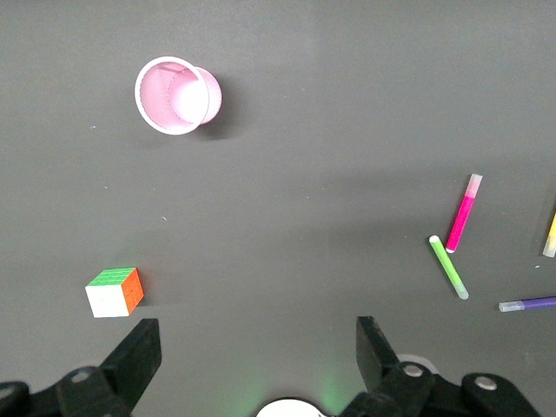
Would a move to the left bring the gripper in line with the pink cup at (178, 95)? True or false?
true
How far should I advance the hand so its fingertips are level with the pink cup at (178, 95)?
349 mm
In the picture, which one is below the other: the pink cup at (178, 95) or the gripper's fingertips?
the gripper's fingertips
